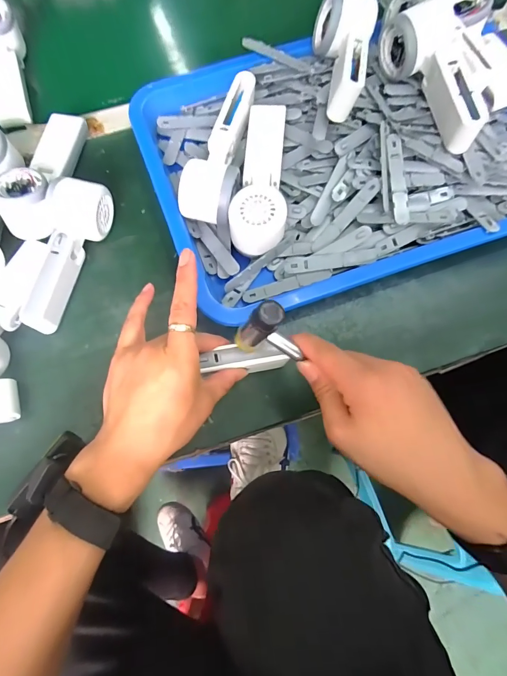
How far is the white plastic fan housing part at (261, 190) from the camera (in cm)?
37.5
